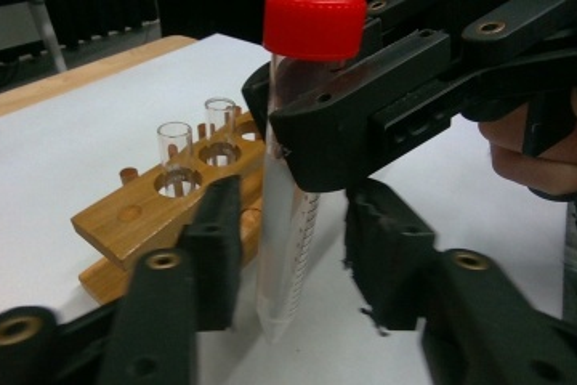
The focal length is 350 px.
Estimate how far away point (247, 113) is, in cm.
21.5
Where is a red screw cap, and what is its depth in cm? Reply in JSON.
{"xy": [311, 28], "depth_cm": 5.9}
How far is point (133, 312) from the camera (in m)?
0.067
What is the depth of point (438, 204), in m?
0.290
